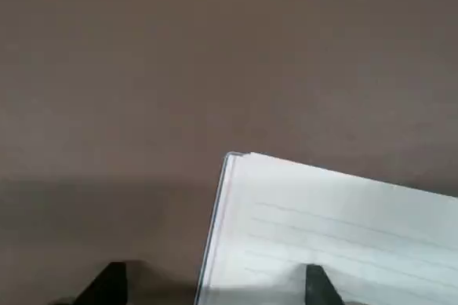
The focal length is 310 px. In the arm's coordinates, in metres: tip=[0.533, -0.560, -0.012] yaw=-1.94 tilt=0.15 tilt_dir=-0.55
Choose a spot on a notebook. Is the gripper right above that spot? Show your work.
Notebook: pixel (398, 250)
Where the gripper would land: (217, 267)
Gap right in the picture ≈ 0.084 m
Gap up in the picture ≈ 0.012 m
Picture right, in the arm's axes = (cos(yaw), sin(yaw)) = (cos(-1.94), sin(-1.94)) = (-0.361, -0.933)
Picture up, in the arm's axes = (-sin(yaw), cos(yaw)) = (0.933, -0.361)
Move = gap right · picture right + gap up · picture up = 0.084 · (-0.361, -0.933) + 0.012 · (0.933, -0.361) = (-0.019, -0.083) m
Goal = tip + move = (0.533, -0.560) + (-0.019, -0.083) = (0.514, -0.643) m
Distance to move = √((-0.019)² + (-0.083)²) = 0.085 m
Lined up (within 0.02 m)? 0.085 ≥ 0.02, so no
